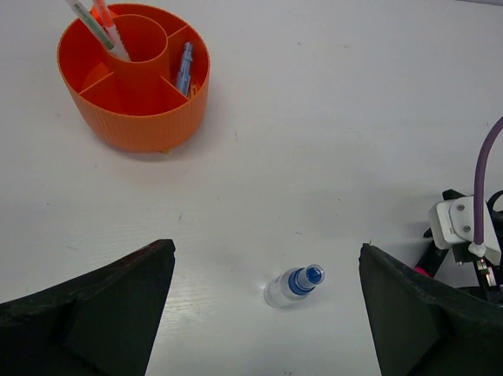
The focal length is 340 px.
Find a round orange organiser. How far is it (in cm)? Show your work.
Location: (130, 103)
Endpoints: (77, 107), (204, 44)
Size in pixels = sqrt((204 - 77)**2 + (107 - 44)**2) = 142 px
Physical size ~ 15.2 cm
Distance = focal length * physical size / size in pixels = 340 * 15.2 / 142 = 36.4 cm
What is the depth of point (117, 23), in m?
0.34
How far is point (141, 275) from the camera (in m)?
0.12
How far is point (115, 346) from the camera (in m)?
0.10
